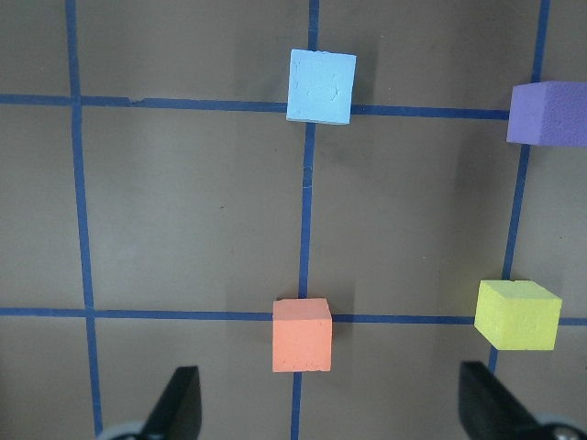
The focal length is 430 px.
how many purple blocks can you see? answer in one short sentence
there is one purple block.
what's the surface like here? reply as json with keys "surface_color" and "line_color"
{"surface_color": "gray", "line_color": "blue"}
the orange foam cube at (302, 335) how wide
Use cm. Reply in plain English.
I'd put it at 6.1 cm.
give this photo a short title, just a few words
colorful blocks on a blue grid
